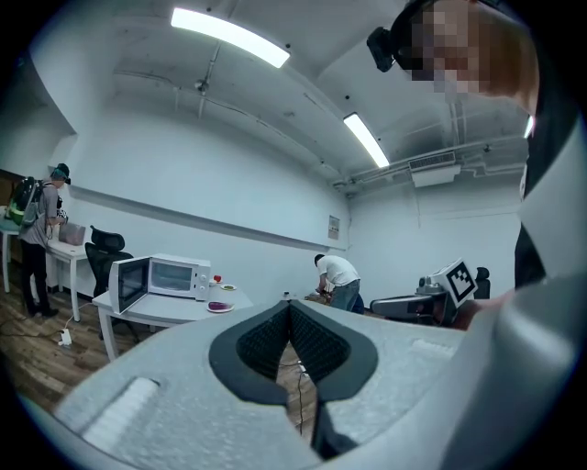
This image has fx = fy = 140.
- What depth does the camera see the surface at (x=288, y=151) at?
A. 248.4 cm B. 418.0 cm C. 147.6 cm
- A. 248.4 cm
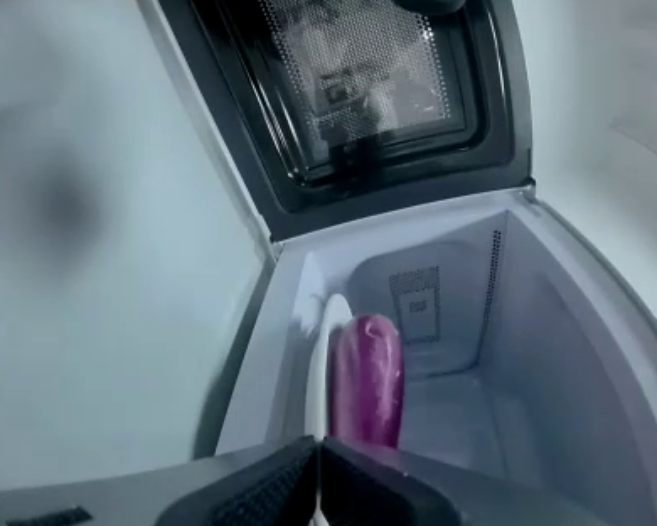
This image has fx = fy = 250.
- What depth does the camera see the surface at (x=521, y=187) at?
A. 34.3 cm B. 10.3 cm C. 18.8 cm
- C. 18.8 cm
